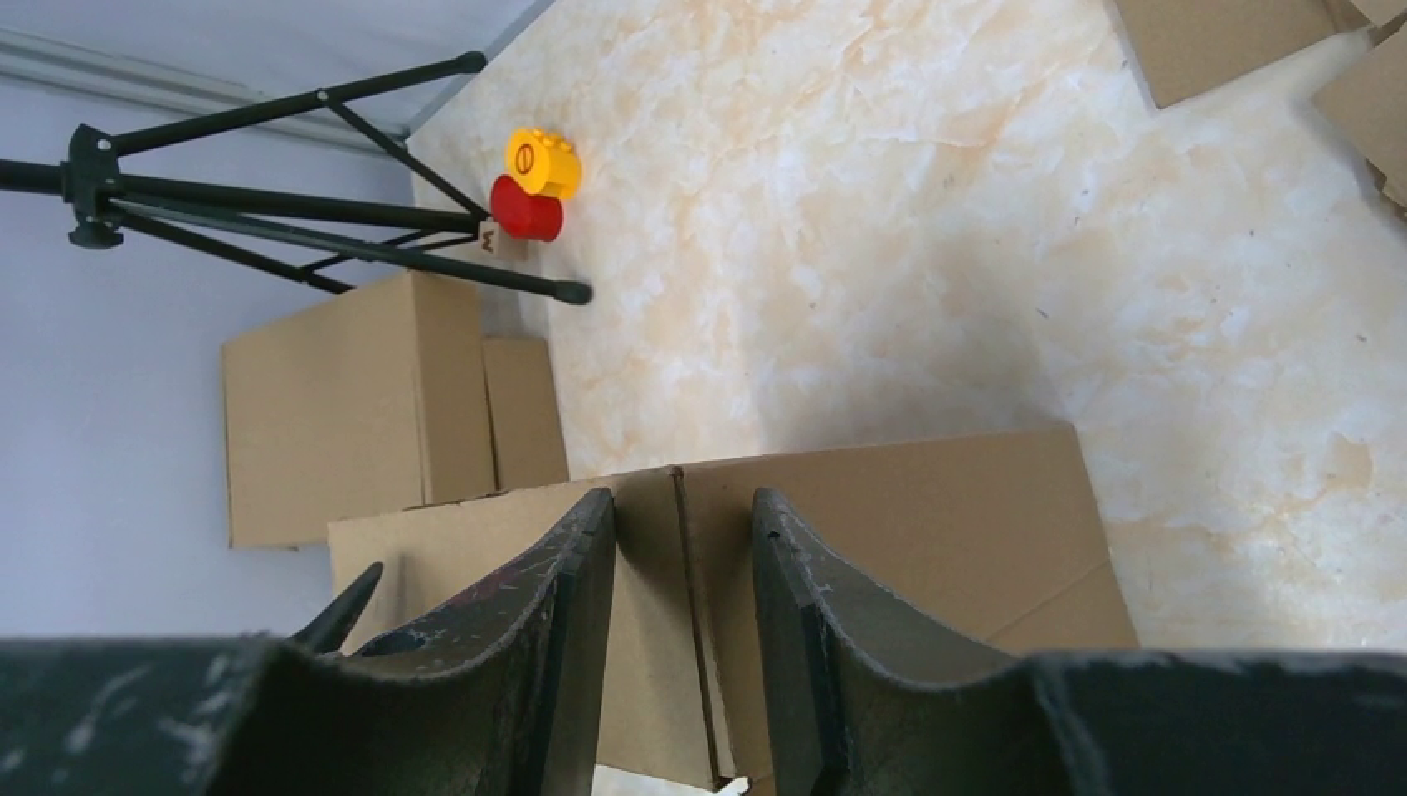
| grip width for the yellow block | 6.2 centimetres |
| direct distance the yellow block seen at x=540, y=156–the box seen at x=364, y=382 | 21.4 centimetres |
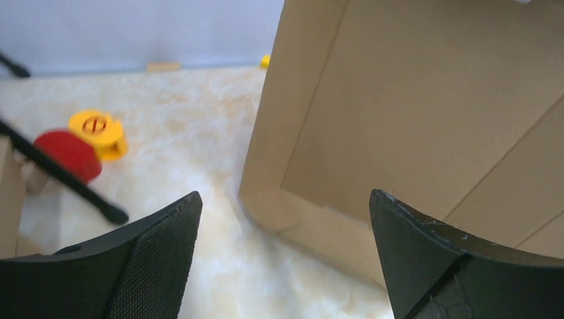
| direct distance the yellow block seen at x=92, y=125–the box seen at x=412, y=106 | 34.2 centimetres |
